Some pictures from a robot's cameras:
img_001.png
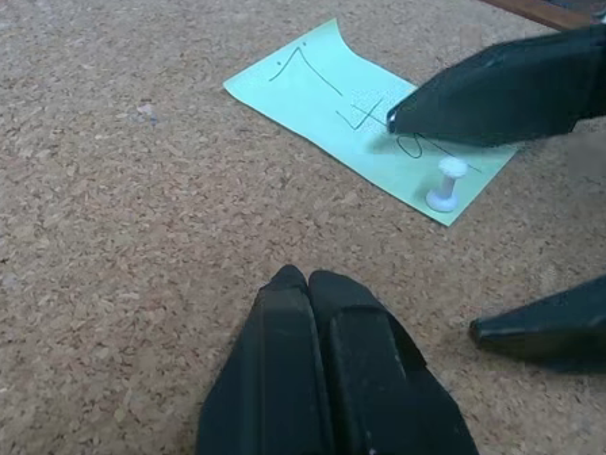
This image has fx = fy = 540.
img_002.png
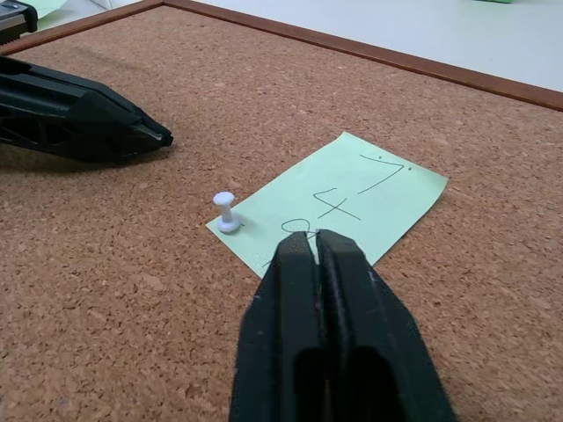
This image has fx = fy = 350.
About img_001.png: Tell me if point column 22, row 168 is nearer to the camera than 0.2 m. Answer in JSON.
{"answer": true}

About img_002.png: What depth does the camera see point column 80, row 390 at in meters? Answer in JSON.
{"answer_m": 0.084}

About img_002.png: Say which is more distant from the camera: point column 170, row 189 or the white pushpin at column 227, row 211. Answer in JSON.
{"answer": "point column 170, row 189"}

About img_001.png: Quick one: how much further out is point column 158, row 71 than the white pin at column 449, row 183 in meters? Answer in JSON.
{"answer_m": 0.026}

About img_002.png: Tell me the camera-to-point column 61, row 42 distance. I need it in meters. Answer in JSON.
{"answer_m": 0.237}

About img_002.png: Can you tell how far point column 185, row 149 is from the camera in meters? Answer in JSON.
{"answer_m": 0.151}

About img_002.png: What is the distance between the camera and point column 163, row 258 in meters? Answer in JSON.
{"answer_m": 0.111}

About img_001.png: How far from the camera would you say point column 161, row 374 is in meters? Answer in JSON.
{"answer_m": 0.091}

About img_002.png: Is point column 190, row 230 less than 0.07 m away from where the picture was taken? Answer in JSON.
{"answer": false}

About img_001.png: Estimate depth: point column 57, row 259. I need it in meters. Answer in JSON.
{"answer_m": 0.104}

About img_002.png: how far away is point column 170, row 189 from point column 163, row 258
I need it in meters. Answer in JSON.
{"answer_m": 0.033}

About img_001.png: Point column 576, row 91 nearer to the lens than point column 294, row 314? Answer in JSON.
{"answer": false}

